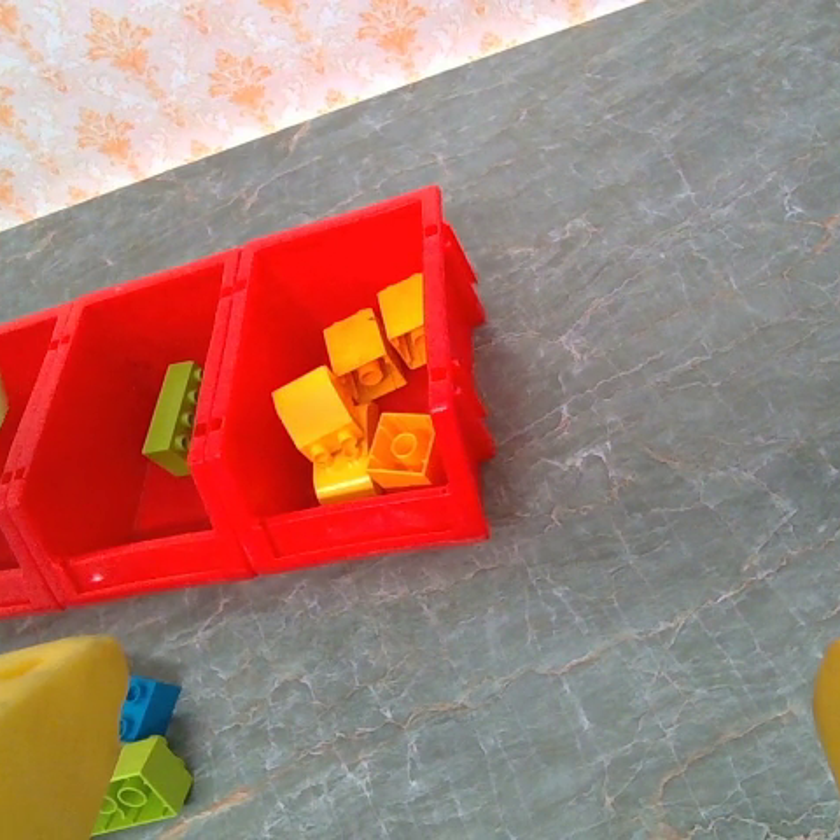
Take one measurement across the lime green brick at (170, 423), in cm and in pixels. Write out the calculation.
Actual size ≈ 6.7 cm
Endpoints: (165, 468), (177, 362)
Apparent size = √((177 - 165)² + (468 - 362)²) = 107 px
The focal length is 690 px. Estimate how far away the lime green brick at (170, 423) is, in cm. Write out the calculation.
Distance from the camera = focal length × actual size / apparent size = 690 × 6.7 / 107 = 43.2 cm
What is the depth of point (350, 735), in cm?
31.1
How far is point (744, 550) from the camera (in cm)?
29.5
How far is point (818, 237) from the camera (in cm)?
36.0
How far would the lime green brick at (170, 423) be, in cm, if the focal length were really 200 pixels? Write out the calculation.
Distance from the camera = focal length × actual size / apparent size = 200 × 6.7 / 107 = 12.5 cm
